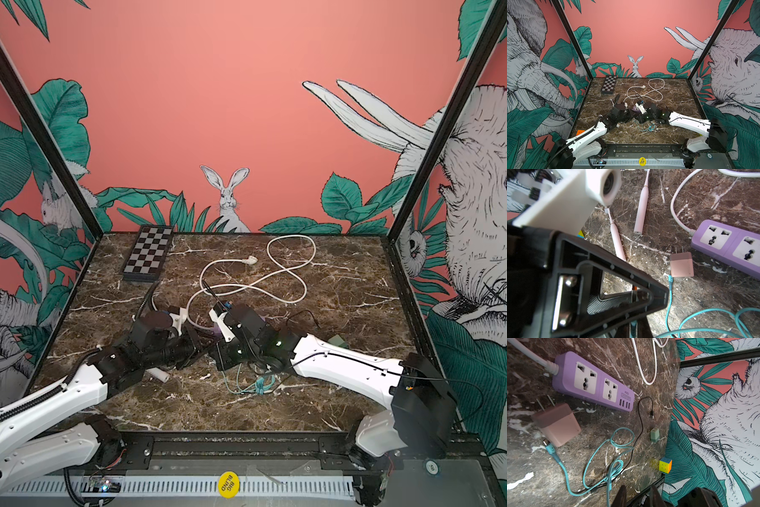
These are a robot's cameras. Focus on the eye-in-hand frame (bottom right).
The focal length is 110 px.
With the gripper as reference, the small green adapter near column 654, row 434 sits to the right.
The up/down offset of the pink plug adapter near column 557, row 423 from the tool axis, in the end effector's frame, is 3.1 cm up.
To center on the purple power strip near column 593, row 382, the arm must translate left.
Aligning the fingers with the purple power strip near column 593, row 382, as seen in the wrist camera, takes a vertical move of 7.5 cm up.
